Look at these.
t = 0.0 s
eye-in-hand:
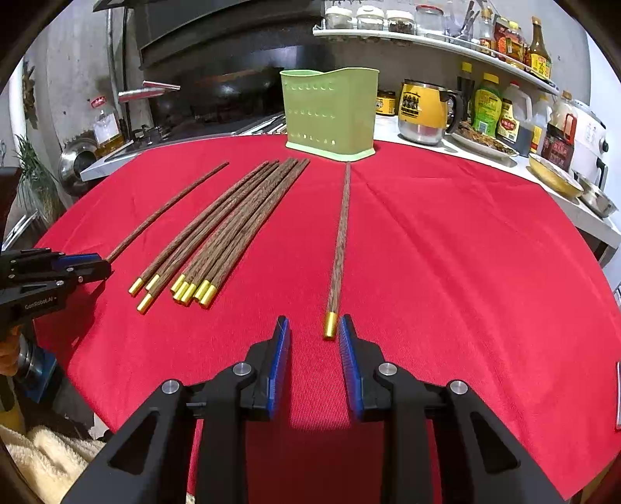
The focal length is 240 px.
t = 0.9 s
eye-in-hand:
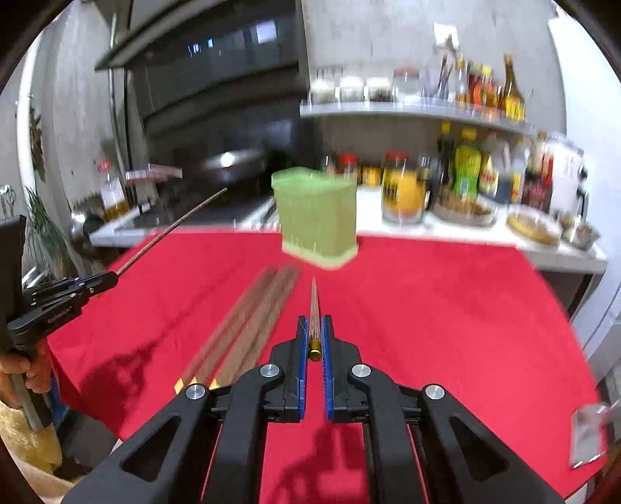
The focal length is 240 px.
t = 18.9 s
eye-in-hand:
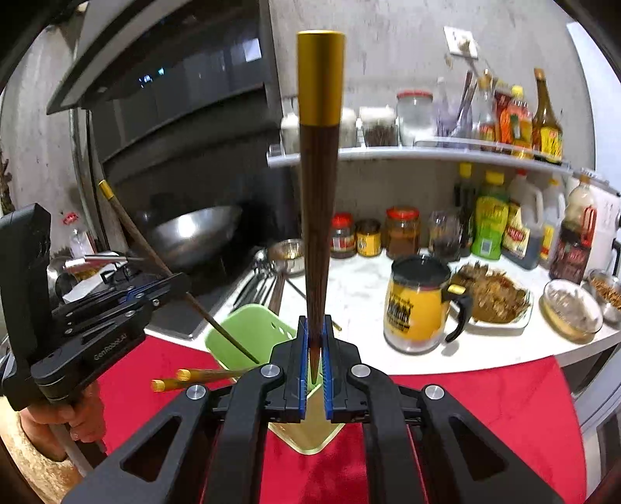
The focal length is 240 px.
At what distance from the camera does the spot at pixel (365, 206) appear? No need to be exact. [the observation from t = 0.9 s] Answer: Roughly 65 centimeters from the viewpoint.
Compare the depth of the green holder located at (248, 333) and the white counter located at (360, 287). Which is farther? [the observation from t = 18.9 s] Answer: The white counter is further away.
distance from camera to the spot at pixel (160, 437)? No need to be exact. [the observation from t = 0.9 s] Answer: Close to 4 centimeters.
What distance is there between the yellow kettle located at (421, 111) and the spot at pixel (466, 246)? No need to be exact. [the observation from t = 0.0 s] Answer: 33 centimeters or so.
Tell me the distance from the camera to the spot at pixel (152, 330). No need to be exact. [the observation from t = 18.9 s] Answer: 44 centimeters or so.
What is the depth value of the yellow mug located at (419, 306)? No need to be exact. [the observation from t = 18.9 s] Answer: About 29 centimeters.
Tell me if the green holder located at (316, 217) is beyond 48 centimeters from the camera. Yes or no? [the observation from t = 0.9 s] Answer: no
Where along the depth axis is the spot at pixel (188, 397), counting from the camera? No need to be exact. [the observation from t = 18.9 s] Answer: Maybe 6 centimeters.
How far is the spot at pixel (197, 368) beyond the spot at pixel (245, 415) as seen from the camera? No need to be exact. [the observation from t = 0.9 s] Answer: About 18 centimeters further away.
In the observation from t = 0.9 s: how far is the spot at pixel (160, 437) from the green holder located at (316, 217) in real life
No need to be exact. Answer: It comes to 35 centimeters.
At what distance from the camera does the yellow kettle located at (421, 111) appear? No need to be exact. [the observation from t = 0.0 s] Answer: Approximately 35 centimeters.
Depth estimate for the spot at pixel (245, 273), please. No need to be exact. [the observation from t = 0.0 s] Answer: The depth is 17 centimeters.
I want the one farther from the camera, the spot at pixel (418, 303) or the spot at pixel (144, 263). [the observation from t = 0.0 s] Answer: The spot at pixel (144, 263), by depth.
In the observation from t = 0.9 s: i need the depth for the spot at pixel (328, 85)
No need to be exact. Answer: Maybe 60 centimeters.
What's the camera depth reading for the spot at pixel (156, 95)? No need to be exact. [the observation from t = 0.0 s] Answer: 43 centimeters, roughly.
